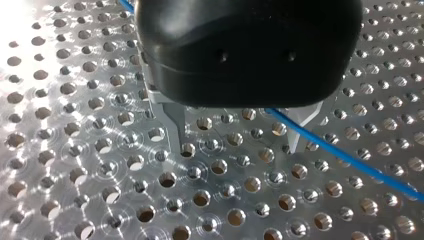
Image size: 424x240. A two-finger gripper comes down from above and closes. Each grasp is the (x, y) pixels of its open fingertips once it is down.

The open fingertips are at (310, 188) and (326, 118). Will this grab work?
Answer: Yes

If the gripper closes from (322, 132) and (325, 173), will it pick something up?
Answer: Yes

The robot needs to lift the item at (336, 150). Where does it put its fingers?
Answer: [[320, 129], [328, 175]]

